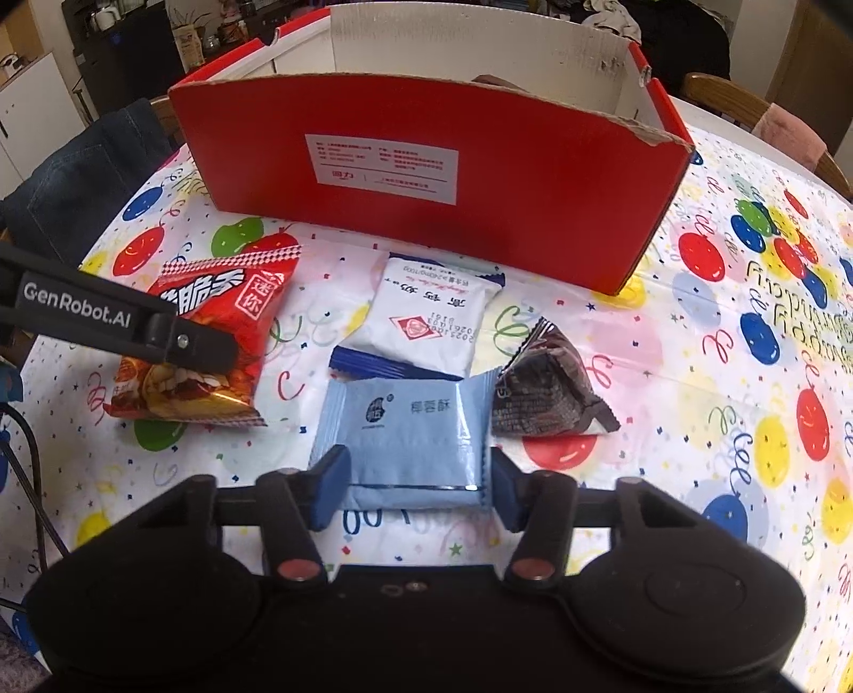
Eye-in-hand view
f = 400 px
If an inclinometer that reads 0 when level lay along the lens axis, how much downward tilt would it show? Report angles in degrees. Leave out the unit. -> 60
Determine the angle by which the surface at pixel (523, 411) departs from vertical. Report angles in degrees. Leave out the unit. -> 24
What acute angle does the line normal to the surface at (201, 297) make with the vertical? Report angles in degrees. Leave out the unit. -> 8
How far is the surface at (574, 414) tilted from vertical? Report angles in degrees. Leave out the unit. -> 27
